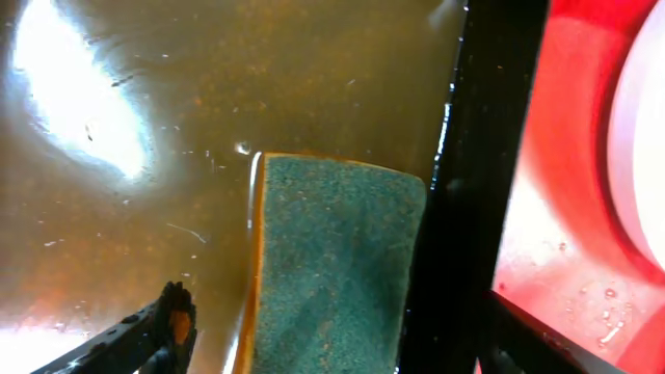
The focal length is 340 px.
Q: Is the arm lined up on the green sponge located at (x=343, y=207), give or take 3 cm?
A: yes
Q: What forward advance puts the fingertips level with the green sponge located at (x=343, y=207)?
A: 0.023 m from the fingertips.
